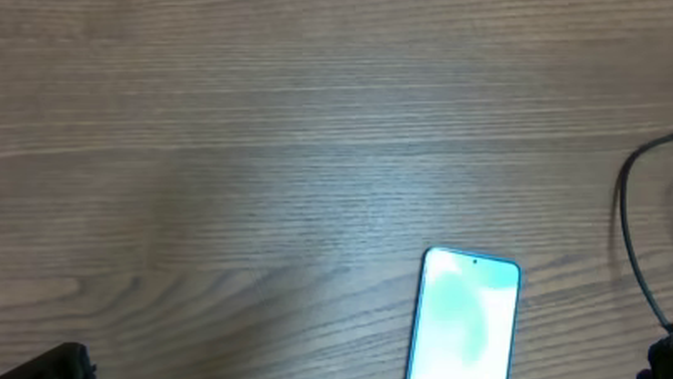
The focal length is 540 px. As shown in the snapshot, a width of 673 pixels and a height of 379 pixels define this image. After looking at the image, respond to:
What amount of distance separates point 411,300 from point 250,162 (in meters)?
0.156

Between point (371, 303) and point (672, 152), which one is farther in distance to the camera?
point (672, 152)

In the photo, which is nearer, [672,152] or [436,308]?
[436,308]

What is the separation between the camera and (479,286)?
15.66 inches

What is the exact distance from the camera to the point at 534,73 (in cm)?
43.5

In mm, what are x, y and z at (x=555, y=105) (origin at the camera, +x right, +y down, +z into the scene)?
(180, -69, 434)

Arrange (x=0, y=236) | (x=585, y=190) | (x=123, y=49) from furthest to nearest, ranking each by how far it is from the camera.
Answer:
(x=585, y=190) → (x=123, y=49) → (x=0, y=236)

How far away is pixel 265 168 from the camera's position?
0.400 metres

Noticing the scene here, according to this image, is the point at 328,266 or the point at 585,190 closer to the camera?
the point at 328,266

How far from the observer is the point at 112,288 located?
0.377 m

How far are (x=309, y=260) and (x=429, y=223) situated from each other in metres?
0.094

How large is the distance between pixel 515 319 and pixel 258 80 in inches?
10.39

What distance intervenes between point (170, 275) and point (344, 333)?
0.130 m

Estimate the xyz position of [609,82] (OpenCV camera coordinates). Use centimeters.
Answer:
(22.9, -9.0, 44.2)

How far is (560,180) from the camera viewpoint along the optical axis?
42.6 centimetres

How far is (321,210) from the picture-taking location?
0.401 meters

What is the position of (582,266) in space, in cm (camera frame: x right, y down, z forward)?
(19.4, 6.1, 41.9)

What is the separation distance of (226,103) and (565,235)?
281mm

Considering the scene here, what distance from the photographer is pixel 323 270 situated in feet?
1.297

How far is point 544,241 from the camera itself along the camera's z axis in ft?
1.370

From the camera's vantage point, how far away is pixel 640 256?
0.425 metres

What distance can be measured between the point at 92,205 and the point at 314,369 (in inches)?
7.66

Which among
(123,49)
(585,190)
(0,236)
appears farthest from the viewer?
(585,190)
